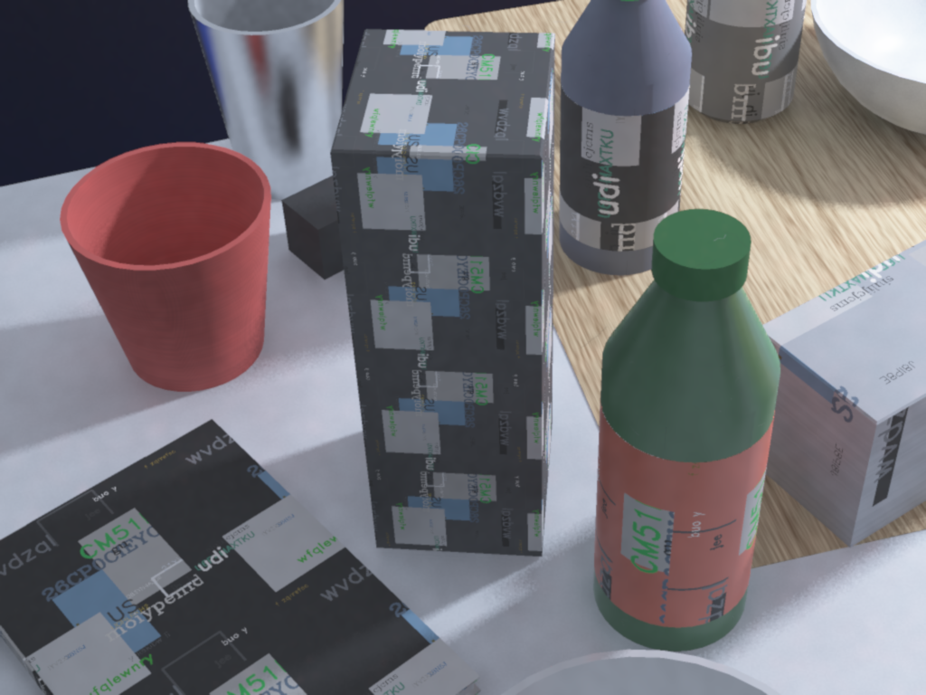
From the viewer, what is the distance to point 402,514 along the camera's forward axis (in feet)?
1.899

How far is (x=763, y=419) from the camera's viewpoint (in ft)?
1.585

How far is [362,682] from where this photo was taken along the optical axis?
0.537 m

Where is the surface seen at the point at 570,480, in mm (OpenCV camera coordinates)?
(45, 55, 618)

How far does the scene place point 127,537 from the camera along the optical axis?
0.592m

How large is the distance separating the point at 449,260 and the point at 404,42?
0.263 feet

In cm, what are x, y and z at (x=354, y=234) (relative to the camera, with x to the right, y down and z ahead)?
(-3.5, -3.7, 48.6)

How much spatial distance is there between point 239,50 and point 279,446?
0.637 feet

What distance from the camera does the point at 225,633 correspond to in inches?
21.86

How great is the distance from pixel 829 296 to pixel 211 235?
28.2 centimetres

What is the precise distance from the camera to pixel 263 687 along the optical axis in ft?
1.762

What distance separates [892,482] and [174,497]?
11.27 inches

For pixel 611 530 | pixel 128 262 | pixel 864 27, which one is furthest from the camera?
pixel 864 27

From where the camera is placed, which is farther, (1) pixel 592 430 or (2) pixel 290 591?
(1) pixel 592 430

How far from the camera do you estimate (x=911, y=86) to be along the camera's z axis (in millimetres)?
732

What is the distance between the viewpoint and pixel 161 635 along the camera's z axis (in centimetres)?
55.6
